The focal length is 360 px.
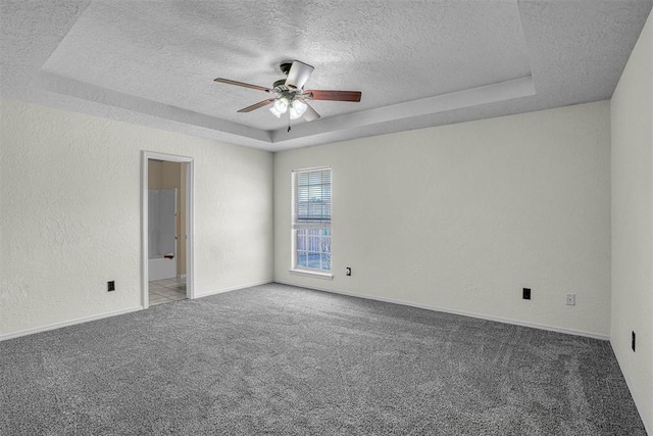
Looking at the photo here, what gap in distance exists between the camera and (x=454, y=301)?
4.23 metres

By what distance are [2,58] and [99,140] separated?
159cm

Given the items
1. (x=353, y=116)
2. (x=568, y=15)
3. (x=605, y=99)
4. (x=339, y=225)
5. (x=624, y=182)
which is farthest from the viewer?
(x=339, y=225)

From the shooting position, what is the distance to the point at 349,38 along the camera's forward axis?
253 cm

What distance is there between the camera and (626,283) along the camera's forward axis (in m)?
2.55

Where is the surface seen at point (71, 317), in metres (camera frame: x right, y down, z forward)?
(-2.71, 1.05, 3.83)

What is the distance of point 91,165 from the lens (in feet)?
13.0

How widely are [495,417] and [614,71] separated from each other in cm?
261

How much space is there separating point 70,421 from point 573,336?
4.03 meters

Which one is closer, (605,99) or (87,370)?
(87,370)

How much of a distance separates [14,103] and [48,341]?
2264mm

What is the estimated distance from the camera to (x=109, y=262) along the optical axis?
4152 millimetres

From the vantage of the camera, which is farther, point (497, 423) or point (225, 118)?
point (225, 118)

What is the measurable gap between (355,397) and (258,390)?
644mm

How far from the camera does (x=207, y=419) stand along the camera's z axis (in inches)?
81.5

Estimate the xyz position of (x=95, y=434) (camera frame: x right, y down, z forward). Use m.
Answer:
(-1.23, 1.15, 1.92)

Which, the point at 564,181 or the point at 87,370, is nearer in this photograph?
the point at 87,370

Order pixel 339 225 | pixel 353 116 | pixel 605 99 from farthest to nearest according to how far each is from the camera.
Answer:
1. pixel 339 225
2. pixel 353 116
3. pixel 605 99

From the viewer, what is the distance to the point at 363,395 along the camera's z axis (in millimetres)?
2328

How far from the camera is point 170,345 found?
3223mm

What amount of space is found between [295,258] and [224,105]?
276 cm

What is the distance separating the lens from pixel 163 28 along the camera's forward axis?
7.86 ft

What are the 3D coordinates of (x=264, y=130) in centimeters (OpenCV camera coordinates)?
(-90, -128, 527)
